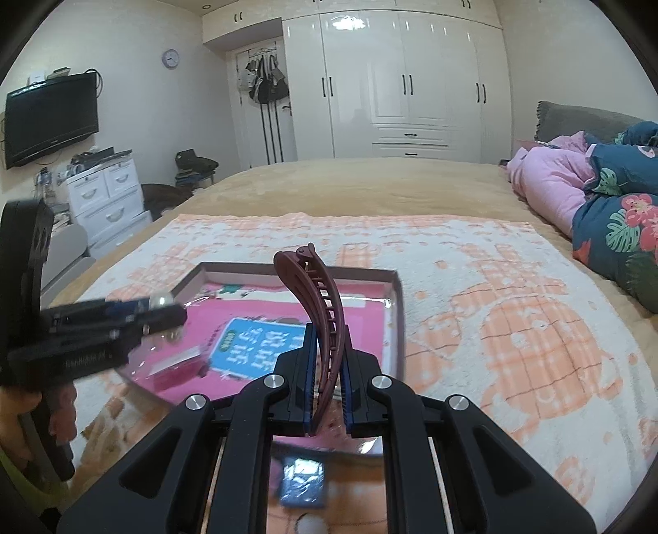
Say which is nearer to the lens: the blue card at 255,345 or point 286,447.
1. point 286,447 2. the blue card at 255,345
1
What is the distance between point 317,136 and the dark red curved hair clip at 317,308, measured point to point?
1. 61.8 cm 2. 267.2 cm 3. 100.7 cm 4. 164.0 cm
2
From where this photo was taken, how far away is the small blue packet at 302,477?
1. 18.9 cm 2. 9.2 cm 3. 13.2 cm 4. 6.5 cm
3
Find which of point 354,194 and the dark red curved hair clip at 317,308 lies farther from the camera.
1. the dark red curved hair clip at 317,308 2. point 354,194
2
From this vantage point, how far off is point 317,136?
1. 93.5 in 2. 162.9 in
1
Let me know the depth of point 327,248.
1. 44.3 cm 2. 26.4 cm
1
